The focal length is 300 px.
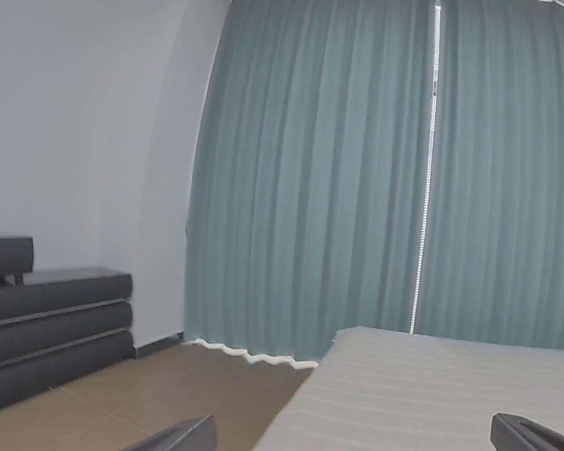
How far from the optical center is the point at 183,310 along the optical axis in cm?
224.9

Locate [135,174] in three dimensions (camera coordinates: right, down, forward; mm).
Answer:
(-943, -337, 1910)

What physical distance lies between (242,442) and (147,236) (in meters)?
1.383

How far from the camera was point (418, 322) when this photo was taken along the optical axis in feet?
5.245

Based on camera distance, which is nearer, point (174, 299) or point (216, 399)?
point (216, 399)

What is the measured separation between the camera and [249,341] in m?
2.038

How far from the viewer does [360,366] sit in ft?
3.049

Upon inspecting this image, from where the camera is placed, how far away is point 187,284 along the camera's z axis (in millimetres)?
2255

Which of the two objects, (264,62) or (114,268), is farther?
(264,62)

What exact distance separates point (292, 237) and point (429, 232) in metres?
0.860

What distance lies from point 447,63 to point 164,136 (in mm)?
1898

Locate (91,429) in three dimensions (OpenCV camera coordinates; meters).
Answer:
(-0.847, 0.793, 1.007)

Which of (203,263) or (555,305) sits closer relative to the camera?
(555,305)

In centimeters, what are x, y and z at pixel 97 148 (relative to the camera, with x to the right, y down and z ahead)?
(-125.5, -54.3, 194.7)

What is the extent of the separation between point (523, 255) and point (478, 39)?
4.863ft

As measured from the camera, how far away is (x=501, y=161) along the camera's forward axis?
150.3cm

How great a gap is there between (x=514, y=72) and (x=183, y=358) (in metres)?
2.921

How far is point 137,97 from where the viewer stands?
1973mm

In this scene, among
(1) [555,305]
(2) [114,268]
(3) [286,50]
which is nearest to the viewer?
(1) [555,305]

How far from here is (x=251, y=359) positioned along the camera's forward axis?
6.607ft

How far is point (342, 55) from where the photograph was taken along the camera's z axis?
1955mm

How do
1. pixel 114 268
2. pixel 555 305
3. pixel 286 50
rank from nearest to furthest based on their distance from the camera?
pixel 555 305 < pixel 114 268 < pixel 286 50

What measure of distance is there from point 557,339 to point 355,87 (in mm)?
2091
